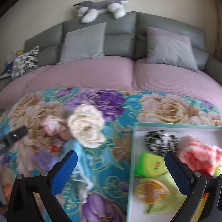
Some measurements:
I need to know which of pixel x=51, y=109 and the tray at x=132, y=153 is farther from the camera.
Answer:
Pixel x=51, y=109.
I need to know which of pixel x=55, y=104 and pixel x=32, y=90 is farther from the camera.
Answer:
Pixel x=32, y=90.
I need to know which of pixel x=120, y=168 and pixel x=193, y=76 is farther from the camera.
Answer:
Pixel x=193, y=76.
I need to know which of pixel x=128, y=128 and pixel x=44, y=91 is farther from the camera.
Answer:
Pixel x=44, y=91.
